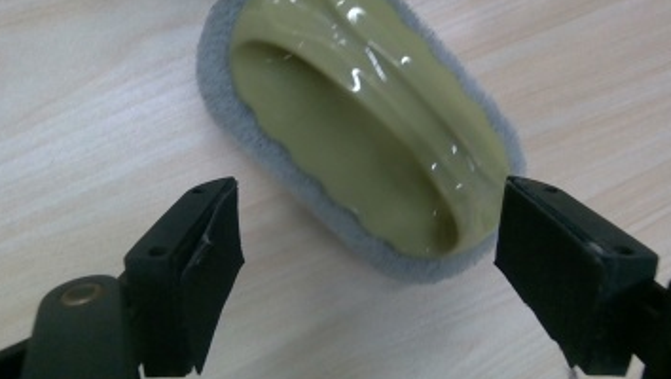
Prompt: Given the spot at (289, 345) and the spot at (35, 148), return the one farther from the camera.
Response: spot at (289, 345)

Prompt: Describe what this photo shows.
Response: A scrubbing sponge with a shiny olive-green plastic handle and a soft grey pad lies on a light wood-grain surface. Two black gripper jaws reach in from the lower left and lower right.

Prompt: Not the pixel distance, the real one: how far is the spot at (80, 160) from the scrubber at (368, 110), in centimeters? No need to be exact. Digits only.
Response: 11

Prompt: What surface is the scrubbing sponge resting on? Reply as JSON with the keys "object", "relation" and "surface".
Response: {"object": "scrubbing sponge", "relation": "on", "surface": "light wood-grain surface"}

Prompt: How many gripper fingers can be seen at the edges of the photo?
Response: There are two gripper fingers in view.

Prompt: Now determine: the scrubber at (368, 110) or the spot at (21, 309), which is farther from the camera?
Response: spot at (21, 309)

